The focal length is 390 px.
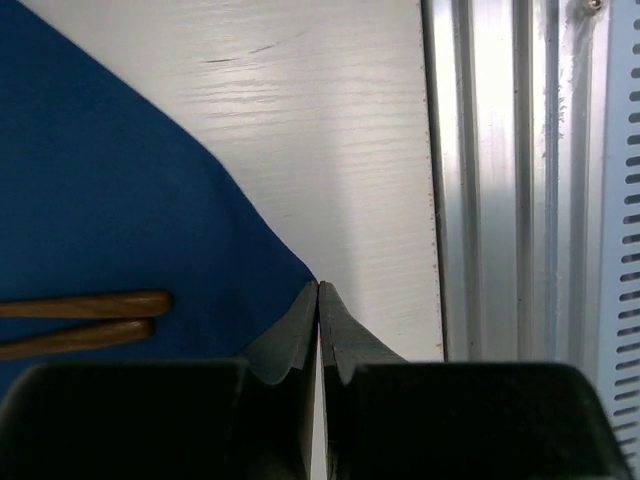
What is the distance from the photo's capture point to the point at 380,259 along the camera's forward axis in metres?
0.194

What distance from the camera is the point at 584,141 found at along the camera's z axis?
19.1cm

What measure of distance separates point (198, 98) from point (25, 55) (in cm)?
6.6

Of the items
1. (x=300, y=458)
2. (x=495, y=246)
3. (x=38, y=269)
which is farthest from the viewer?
(x=495, y=246)

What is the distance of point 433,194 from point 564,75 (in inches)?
3.45

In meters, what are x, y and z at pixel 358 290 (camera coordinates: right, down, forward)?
(0.023, 0.018, 0.196)

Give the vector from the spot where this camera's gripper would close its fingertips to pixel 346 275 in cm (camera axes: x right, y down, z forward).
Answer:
(1.8, -0.7, 4.4)

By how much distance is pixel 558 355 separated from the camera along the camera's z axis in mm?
217

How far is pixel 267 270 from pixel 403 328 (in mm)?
80

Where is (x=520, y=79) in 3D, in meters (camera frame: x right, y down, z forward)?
(0.102, -0.086, 0.181)

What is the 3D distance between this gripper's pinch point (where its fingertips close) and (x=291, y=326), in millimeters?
54

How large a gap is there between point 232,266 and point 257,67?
0.090 meters

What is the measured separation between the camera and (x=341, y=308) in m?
0.111

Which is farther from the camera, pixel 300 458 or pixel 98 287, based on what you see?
pixel 98 287

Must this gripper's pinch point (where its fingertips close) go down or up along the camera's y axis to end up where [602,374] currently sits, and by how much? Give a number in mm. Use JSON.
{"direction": "down", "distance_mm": 54}

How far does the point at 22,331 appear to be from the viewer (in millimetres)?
169

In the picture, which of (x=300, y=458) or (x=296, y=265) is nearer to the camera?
(x=300, y=458)

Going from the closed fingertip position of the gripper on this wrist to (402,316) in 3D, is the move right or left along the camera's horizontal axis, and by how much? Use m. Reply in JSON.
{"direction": "right", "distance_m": 0.049}

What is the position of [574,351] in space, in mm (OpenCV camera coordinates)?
(153, 56, 218)

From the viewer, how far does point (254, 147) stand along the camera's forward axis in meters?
0.174

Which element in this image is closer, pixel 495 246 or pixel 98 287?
pixel 98 287

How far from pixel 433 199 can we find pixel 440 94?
5.0cm

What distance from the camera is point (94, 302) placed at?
167 mm

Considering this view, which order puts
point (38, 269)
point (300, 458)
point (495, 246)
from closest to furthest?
point (300, 458) < point (38, 269) < point (495, 246)

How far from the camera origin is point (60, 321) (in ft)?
0.562

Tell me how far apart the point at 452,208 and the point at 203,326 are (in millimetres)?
137

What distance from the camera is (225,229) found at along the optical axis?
0.174 metres
